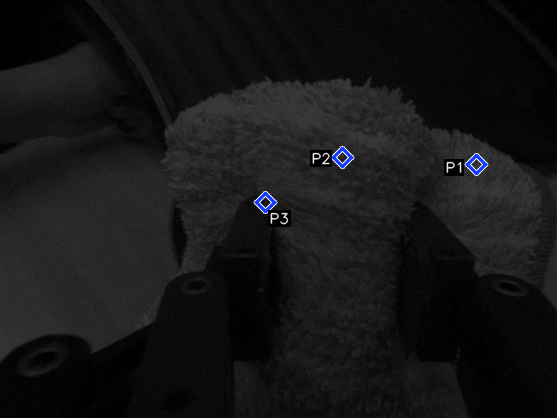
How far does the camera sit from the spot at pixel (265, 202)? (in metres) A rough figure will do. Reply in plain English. I'd say 0.10 metres.
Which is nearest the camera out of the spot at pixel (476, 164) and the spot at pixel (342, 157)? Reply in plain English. The spot at pixel (342, 157), I think.
